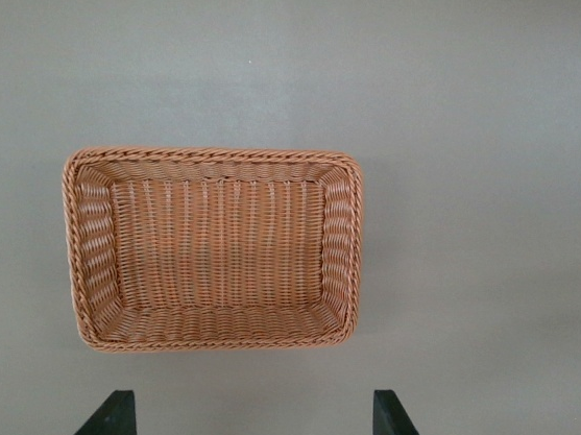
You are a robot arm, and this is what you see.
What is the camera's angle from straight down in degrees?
10 deg
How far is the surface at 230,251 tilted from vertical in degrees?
89 deg
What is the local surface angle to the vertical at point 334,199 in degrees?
25 deg
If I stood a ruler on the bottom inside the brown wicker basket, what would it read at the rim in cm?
5.7 cm
